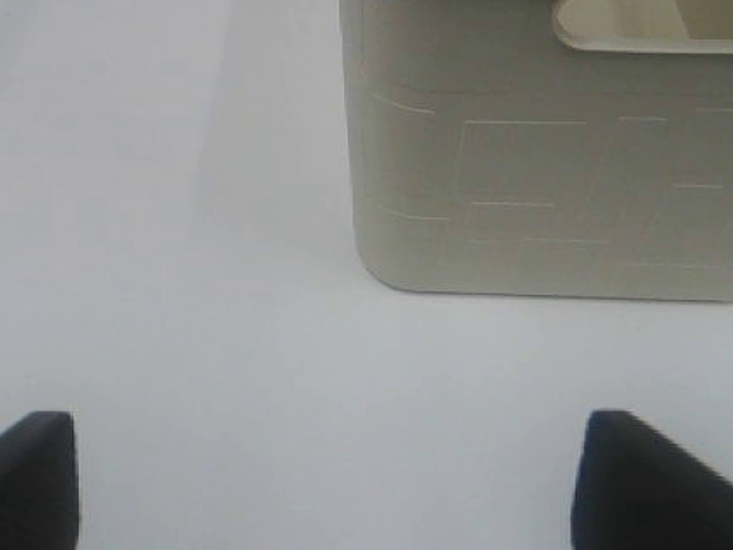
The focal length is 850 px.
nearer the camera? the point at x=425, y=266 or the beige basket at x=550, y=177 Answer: the beige basket at x=550, y=177
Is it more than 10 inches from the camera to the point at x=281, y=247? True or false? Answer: true
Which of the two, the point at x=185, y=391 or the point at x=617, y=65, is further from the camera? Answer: the point at x=185, y=391
